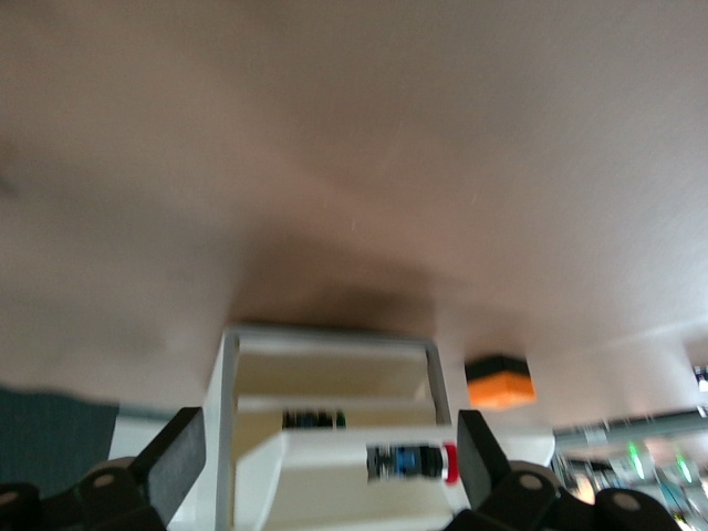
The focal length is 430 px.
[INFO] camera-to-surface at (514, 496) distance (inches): 3.9
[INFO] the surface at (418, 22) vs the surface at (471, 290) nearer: surface at (418, 22)
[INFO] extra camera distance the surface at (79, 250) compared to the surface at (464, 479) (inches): 8.8
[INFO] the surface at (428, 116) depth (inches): 10.1
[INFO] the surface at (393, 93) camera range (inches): 9.5
